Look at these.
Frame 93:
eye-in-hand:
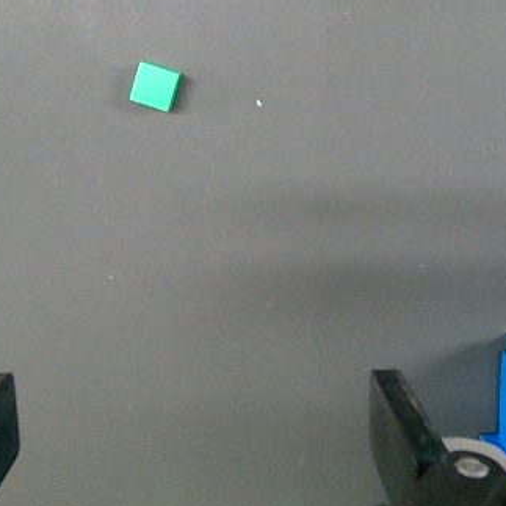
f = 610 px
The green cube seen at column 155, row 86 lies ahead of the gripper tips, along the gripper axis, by 38.7 cm.
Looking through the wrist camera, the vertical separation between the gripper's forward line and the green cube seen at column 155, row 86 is 11.3 cm up.
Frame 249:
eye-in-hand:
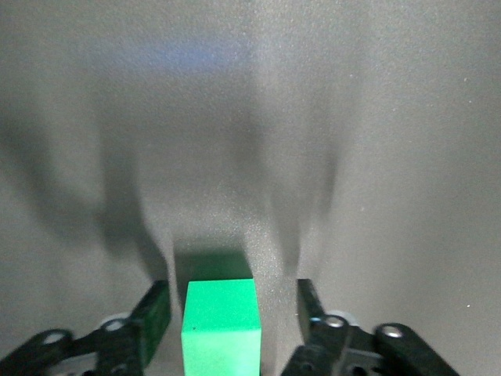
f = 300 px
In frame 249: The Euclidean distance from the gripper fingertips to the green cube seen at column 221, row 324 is 3.5 cm.
